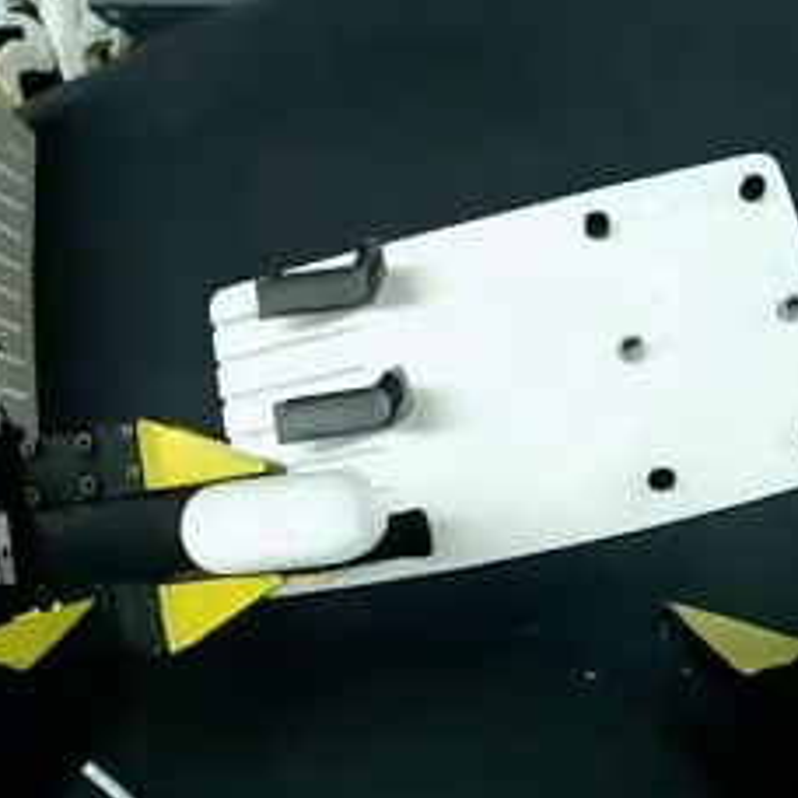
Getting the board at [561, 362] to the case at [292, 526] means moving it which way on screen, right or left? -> left
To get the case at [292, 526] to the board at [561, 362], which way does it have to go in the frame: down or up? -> up
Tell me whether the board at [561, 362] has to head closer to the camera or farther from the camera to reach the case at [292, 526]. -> closer
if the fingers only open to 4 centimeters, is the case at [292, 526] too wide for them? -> Nope
